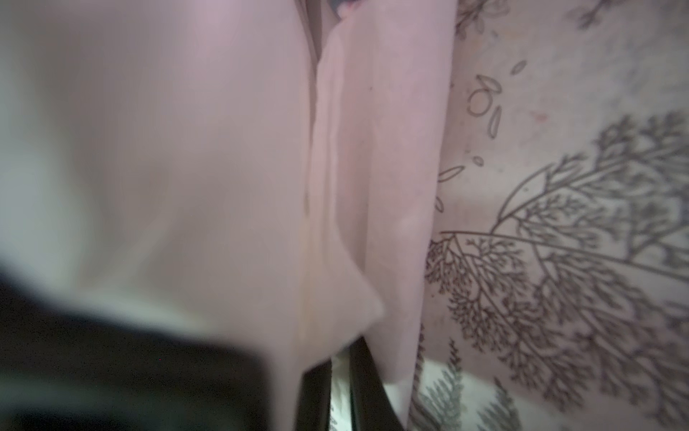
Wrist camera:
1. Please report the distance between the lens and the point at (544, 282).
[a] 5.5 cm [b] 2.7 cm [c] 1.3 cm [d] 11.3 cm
[a]
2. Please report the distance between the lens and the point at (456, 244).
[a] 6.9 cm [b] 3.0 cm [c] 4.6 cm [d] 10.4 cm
[a]
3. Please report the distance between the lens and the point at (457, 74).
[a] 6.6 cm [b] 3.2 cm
[a]
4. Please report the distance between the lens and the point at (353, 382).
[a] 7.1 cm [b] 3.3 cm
[a]
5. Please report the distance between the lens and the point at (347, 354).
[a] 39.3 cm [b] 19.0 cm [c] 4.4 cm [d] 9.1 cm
[d]
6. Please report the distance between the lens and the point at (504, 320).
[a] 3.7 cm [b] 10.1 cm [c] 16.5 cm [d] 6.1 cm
[d]
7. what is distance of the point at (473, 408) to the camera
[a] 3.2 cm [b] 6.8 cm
[b]
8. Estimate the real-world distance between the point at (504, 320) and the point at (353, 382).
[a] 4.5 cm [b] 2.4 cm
[a]
